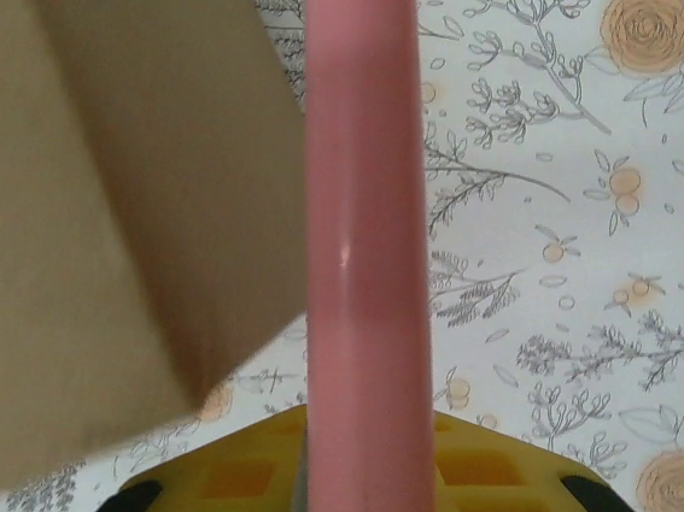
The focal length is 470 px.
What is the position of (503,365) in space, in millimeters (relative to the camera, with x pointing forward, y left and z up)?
(209, -72, -49)

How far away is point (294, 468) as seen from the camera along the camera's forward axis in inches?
2.67

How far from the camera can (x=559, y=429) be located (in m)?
0.208

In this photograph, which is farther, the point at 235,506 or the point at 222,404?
the point at 222,404

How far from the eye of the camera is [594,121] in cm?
19.8

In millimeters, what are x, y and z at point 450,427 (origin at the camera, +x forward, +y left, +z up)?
(79, -18, -29)

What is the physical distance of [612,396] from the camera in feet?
0.669

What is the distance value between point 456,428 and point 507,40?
0.180 metres

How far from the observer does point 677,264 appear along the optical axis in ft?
0.647

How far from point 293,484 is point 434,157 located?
0.168 meters

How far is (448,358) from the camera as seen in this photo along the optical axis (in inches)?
8.34

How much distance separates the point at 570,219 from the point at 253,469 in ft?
0.585

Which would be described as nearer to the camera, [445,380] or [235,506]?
[235,506]

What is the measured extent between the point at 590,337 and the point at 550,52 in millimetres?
126

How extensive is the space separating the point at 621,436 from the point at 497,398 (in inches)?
2.24

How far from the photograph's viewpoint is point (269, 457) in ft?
0.237

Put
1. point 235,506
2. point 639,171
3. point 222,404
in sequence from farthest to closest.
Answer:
point 222,404
point 639,171
point 235,506

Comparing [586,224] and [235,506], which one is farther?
[586,224]

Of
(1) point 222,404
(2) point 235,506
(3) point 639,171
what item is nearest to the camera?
(2) point 235,506

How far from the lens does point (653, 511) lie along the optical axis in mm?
205

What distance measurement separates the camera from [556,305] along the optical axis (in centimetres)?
20.4

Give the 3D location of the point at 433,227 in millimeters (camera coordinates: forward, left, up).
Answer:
(209, -41, 13)
